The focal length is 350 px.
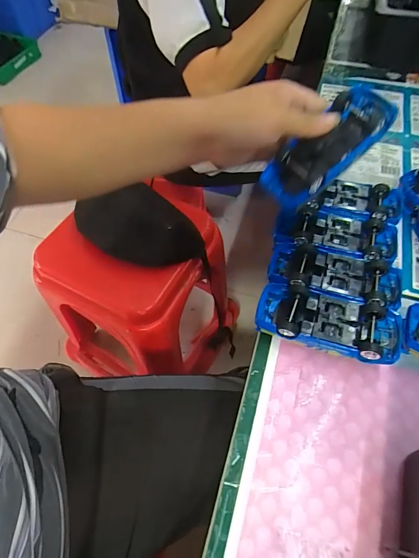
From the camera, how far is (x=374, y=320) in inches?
12.89

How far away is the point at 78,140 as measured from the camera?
0.334 m

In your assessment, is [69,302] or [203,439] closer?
[203,439]

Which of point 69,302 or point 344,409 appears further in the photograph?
point 69,302

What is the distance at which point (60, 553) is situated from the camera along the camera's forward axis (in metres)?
0.317

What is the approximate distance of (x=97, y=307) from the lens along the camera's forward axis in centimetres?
62.9

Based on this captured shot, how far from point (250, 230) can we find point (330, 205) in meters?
0.915

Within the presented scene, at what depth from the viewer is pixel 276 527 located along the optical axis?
27.1 centimetres

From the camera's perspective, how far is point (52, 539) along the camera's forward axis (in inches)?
12.44

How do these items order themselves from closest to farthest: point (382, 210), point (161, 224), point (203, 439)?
point (382, 210)
point (203, 439)
point (161, 224)

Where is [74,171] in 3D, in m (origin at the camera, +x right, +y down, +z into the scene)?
(-0.140, -0.111, 0.357)

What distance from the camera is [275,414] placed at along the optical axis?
1.042ft

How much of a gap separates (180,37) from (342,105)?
31.9 cm

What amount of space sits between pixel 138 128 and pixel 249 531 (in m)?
0.354

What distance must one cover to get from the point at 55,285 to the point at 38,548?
45.7 centimetres

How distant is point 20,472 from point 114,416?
151 millimetres

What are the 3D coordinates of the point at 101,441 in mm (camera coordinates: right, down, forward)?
(-131, 197, 419)

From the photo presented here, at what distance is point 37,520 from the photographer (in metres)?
0.287

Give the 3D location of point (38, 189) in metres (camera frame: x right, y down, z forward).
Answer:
(-0.184, -0.097, 0.371)

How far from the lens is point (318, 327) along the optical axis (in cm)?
32.6

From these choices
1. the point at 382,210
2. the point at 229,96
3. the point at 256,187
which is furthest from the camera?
the point at 256,187

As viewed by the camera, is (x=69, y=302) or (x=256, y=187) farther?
(x=256, y=187)

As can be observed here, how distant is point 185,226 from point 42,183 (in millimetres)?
292
